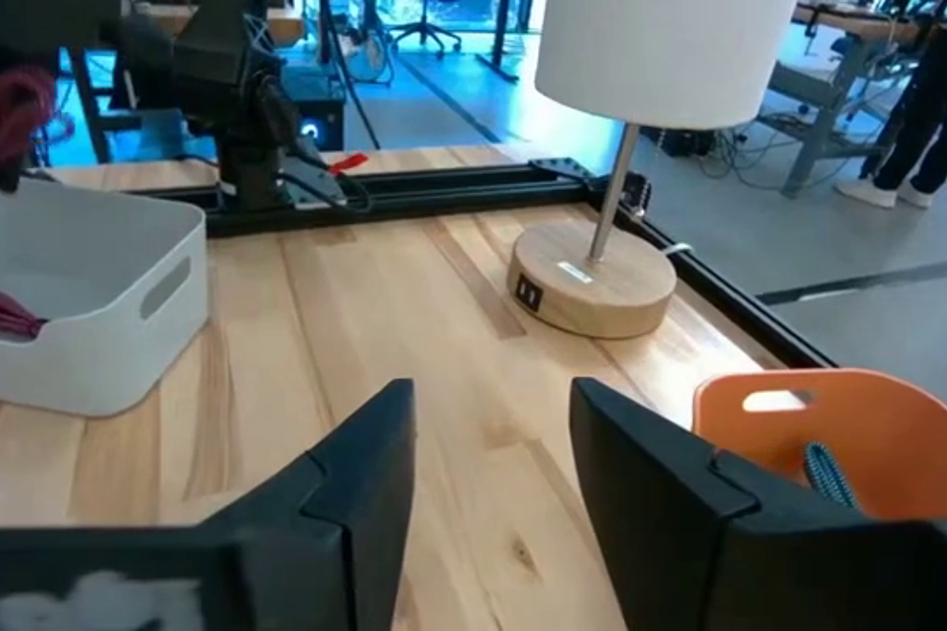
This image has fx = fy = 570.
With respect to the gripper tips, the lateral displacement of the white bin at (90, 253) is 11.0 inches left.
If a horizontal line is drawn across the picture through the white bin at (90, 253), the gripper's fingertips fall below it.
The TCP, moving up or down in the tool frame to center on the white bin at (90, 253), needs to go 2.0 inches down.
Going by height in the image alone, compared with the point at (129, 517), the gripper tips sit higher.
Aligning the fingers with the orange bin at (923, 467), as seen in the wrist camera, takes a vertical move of 5.2 inches down.
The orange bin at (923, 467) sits 12.1 inches from the camera.
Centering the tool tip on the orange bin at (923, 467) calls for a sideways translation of 9.7 inches right.
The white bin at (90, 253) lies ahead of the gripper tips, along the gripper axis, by 12.3 inches.
